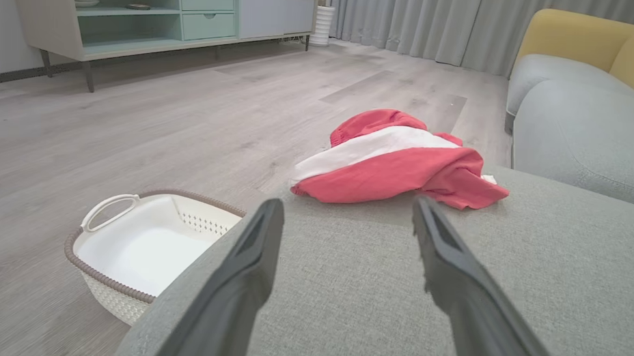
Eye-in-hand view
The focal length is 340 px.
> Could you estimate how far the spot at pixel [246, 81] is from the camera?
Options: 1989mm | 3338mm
1989mm
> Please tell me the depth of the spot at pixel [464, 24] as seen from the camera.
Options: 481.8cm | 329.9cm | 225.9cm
329.9cm
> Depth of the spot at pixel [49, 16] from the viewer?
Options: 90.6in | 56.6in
56.6in
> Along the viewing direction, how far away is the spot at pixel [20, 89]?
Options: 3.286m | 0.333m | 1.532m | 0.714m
1.532m
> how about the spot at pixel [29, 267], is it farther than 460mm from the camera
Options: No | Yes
Yes
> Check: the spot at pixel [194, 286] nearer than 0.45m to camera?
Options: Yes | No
Yes
